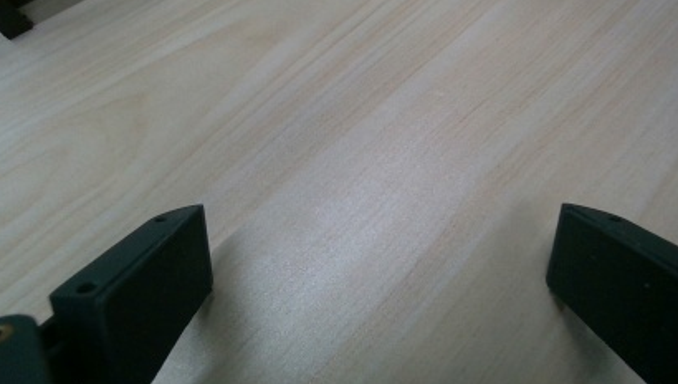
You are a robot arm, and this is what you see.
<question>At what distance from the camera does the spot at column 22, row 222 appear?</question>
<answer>That's 13.6cm.</answer>
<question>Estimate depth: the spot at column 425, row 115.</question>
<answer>15.0cm from the camera.</answer>
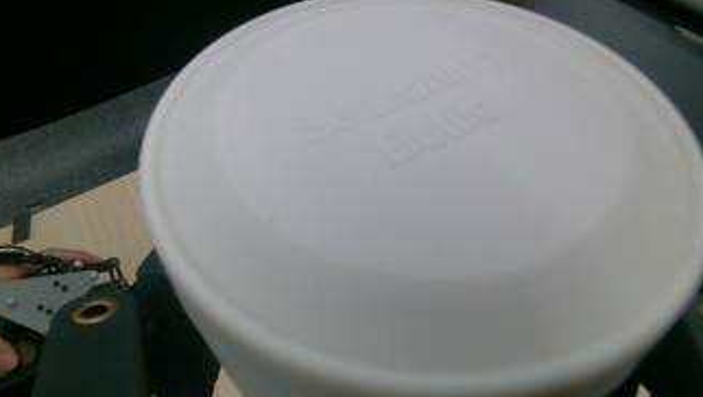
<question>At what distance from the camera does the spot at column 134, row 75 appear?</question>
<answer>That's 114.1cm.</answer>
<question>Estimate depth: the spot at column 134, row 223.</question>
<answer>57.4cm from the camera.</answer>
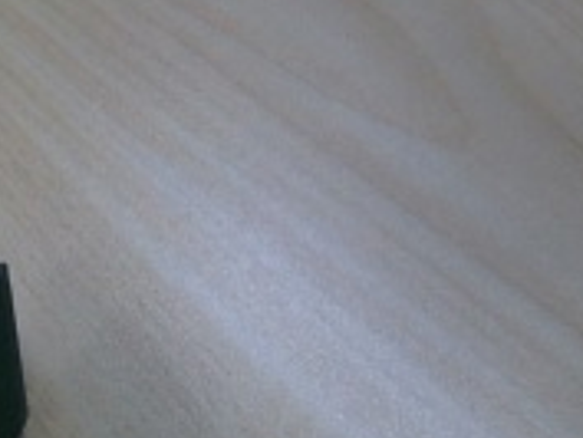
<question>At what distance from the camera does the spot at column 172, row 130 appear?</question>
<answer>That's 14.9cm.</answer>
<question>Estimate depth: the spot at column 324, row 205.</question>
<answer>14.0cm from the camera.</answer>
